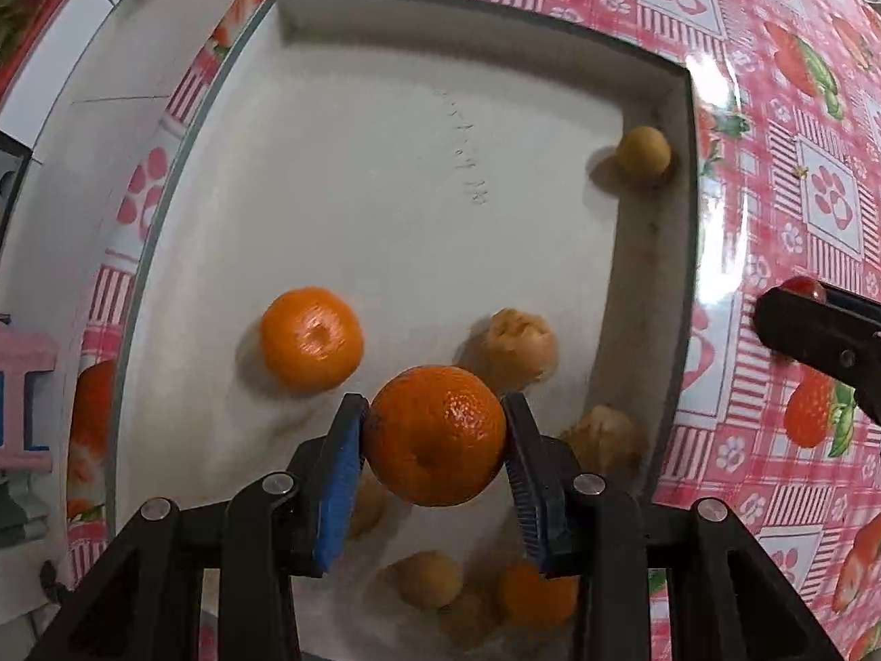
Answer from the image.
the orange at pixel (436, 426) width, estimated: 37 mm
